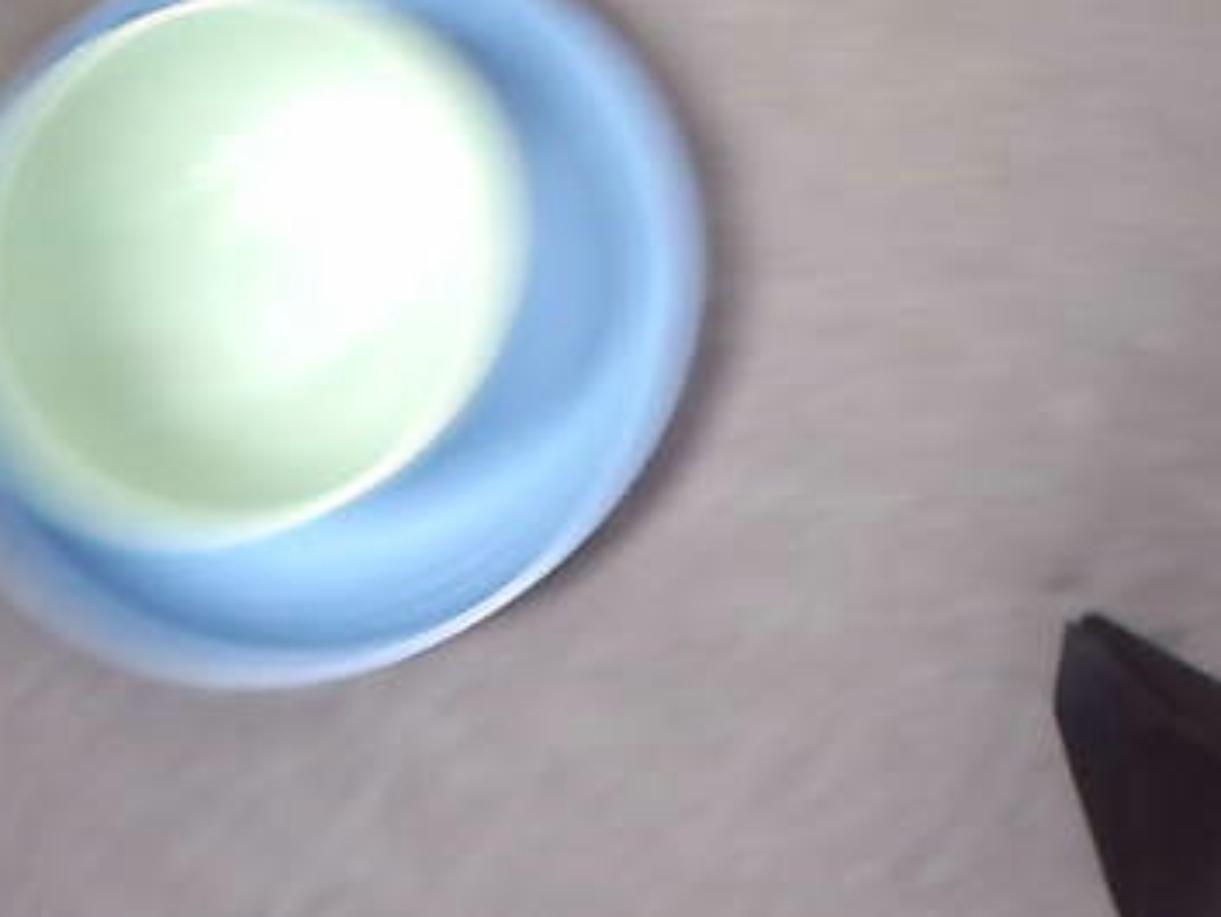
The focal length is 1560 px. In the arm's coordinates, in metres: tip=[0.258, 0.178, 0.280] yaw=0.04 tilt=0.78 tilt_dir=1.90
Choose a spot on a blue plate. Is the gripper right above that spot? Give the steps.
Blue plate: pixel (330, 596)
Spot straight below the gripper: (783, 828)
Error right in the picture: about -0.105 m
Error up in the picture: about 0.052 m
Picture right, in the arm's axes = (cos(yaw), sin(yaw)) = (cos(0.04), sin(0.04)) = (0.999, 0.040)
Picture up, in the arm's axes = (-sin(yaw), cos(yaw)) = (-0.040, 0.999)
Move = error right * picture right + error up * picture up = -0.105 * (0.999, 0.040) + 0.052 * (-0.040, 0.999) = (-0.107, 0.048) m
New position = tip + move = (0.258, 0.178) + (-0.107, 0.048) = (0.151, 0.226) m
Length of the move = sqrt((-0.107)^2 + 0.048^2) = 0.117 m
Lined up (within 0.02 m)? 0.117 >= 0.02, so no
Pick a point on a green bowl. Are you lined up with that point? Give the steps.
Green bowl: pixel (243, 233)
Spot straight below the gripper: (783, 828)
Error right in the picture: about -0.132 m
Error up in the picture: about 0.149 m
Picture right, in the arm's axes = (cos(yaw), sin(yaw)) = (cos(0.04), sin(0.04)) = (0.999, 0.040)
Picture up, in the arm's axes = (-sin(yaw), cos(yaw)) = (-0.040, 0.999)
Move = error right * picture right + error up * picture up = -0.132 * (0.999, 0.040) + 0.149 * (-0.040, 0.999) = (-0.138, 0.144) m
New position = tip + move = (0.258, 0.178) + (-0.138, 0.144) = (0.120, 0.322) m
Length of the move = sqrt((-0.138)^2 + 0.144^2) = 0.199 m
Lined up (within 0.02 m)? 0.199 >= 0.02, so no
